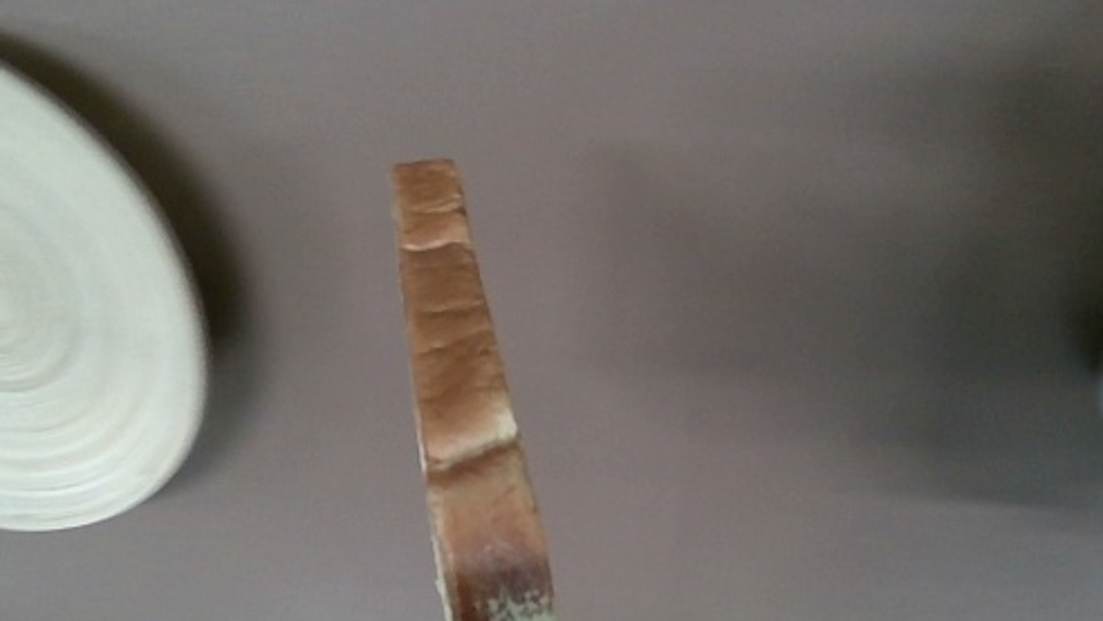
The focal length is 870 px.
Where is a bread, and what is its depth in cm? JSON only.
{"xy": [492, 550], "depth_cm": 15.1}
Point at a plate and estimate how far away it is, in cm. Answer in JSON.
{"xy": [12, 337], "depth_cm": 49.9}
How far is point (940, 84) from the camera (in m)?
0.39
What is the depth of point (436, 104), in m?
0.41
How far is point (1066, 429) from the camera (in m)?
0.46
